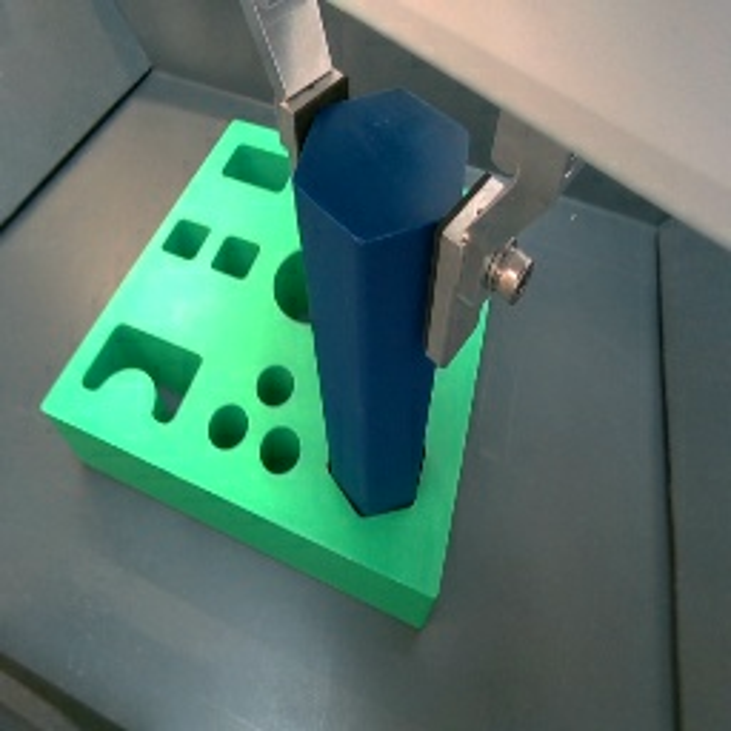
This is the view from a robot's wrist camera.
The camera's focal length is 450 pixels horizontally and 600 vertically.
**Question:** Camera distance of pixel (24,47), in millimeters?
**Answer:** I'd say 409 mm.

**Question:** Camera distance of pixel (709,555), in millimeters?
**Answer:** I'd say 249 mm.

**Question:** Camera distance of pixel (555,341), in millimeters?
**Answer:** I'd say 344 mm.

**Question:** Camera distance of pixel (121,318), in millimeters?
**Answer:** I'd say 280 mm.

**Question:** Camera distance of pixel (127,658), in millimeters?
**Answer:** I'd say 241 mm.

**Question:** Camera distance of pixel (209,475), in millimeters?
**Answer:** I'd say 236 mm.

